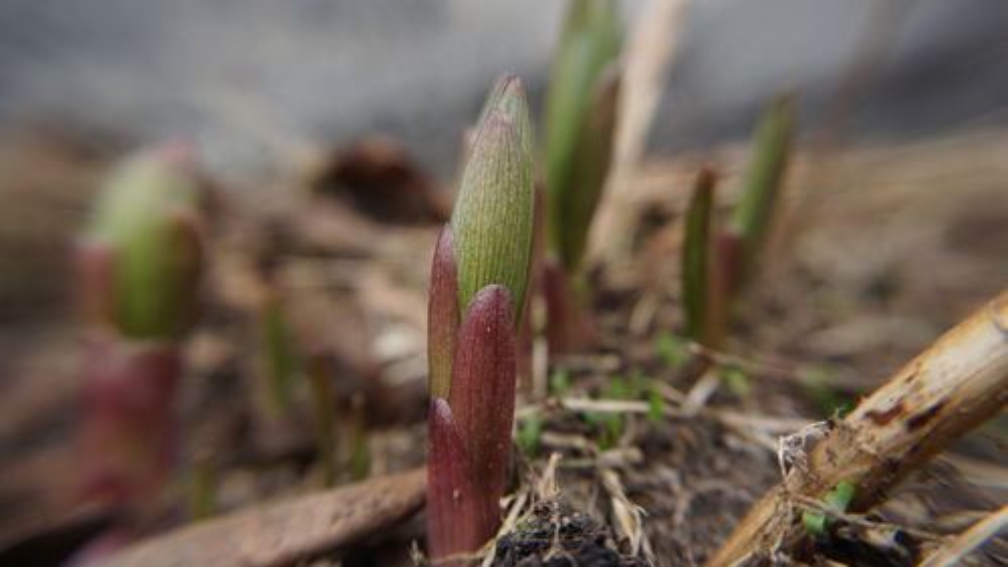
**Question:** I'd like to know the width of the pointed green tip near (x=494, y=212). (Unit: mm)
**Answer:** 9

**Question:** Before I go further, how long is the pointed green tip near (x=494, y=212), in mm?
**Answer:** 25

**Question:** The emerging sprout near (x=476, y=327) length, in mm?
**Answer:** 60

**Question:** The reddish leaf sheath near (x=486, y=388) width, in mm?
**Answer:** 7

